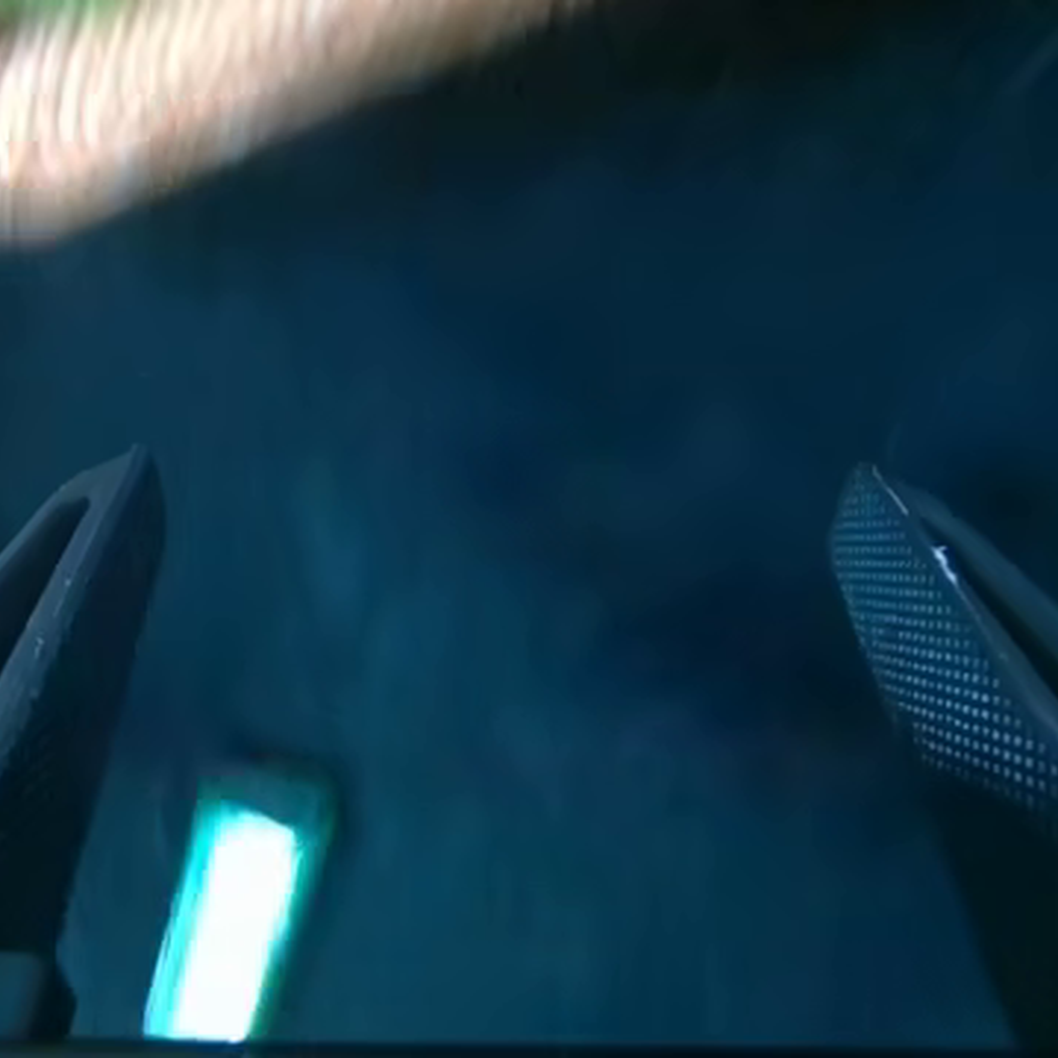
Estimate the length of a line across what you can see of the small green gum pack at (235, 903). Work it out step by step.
Actual span ≈ 3.1 cm
Edge pixels: (179, 890), (302, 919)
Apparent span = √((302 − 179)² + (919 − 890)²) = 126 px
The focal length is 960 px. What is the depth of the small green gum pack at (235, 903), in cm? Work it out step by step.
Depth = focal length × actual span ÷ apparent span = 960 × 3.1 ÷ 126 = 23.6 cm
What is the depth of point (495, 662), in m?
0.21
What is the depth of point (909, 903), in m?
0.22
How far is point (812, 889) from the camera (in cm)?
21.8
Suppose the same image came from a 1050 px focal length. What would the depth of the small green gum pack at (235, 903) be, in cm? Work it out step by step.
Depth = focal length × actual span ÷ apparent span = 1050 × 3.1 ÷ 126 = 25.8 cm
